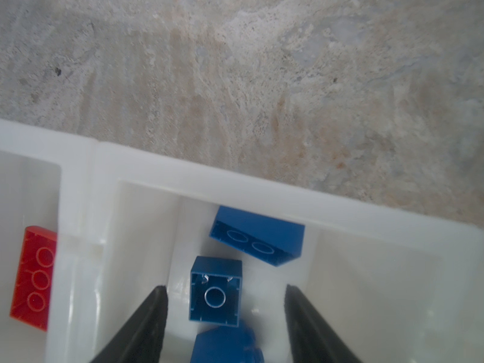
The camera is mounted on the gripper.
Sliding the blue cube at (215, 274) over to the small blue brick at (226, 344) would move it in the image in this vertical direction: down.
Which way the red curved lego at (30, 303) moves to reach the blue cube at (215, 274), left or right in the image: right.
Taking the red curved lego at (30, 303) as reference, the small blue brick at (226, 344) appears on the right side in the photo.
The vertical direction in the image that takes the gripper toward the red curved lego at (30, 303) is down.
